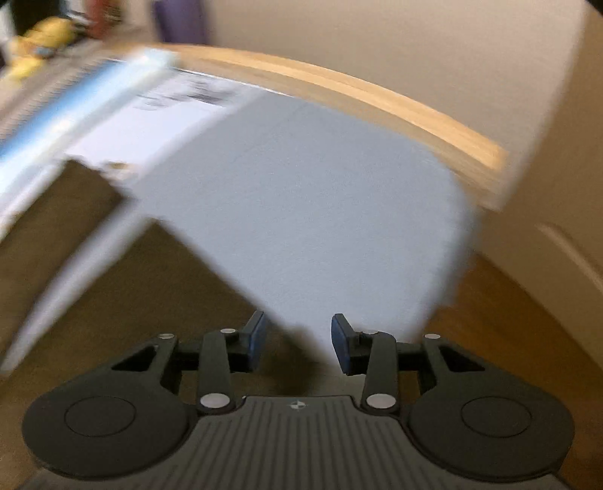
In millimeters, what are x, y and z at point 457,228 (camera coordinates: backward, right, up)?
(-272, 176, 26)

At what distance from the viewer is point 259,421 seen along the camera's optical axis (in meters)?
0.051

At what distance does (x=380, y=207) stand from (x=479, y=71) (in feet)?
1.786

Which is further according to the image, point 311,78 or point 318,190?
point 311,78

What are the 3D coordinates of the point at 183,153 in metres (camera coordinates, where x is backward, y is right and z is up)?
(-0.360, -0.160, 0.139)

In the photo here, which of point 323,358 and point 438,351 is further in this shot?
point 323,358

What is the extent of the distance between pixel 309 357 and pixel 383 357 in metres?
0.142

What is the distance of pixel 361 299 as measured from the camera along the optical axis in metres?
0.234

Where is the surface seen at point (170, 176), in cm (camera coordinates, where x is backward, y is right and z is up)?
(-33.5, -16.6, 9.9)

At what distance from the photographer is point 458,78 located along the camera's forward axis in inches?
20.28

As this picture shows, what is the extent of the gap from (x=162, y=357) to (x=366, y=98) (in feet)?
1.325

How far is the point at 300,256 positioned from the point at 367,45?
715 millimetres

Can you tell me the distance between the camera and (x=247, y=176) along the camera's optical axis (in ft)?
1.065

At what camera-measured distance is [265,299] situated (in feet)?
0.782

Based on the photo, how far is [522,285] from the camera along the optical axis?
26.72 inches

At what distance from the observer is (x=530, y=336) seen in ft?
1.960

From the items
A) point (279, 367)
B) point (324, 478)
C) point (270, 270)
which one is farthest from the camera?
point (270, 270)

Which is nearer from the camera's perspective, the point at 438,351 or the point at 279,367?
the point at 438,351

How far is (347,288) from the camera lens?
241mm

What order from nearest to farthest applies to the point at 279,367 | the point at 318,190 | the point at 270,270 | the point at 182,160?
the point at 279,367, the point at 270,270, the point at 318,190, the point at 182,160

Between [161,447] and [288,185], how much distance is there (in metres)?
0.295

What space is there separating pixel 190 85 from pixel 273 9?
1.731 feet

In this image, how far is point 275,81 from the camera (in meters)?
0.436
